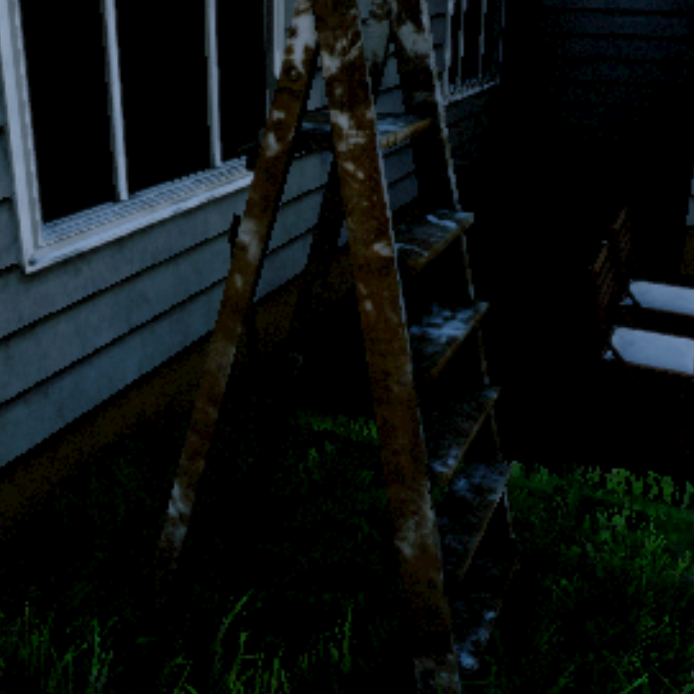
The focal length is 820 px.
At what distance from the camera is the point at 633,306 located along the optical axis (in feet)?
15.5

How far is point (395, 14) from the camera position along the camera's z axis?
2.41 m

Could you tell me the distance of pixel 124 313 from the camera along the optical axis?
362 cm

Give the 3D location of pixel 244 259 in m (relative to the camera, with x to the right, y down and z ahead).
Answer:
(-0.29, -0.26, 2.33)

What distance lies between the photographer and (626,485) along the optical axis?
3896 mm

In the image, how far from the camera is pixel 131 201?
355 centimetres

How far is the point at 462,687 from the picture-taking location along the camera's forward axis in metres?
2.57

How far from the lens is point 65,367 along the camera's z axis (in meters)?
3.37

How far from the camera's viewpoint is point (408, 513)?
2395mm

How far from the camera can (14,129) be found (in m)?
2.83

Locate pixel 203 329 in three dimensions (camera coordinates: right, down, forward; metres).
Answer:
(-0.74, -0.12, 4.24)

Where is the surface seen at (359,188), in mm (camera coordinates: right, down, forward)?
(34, -427, 2108)
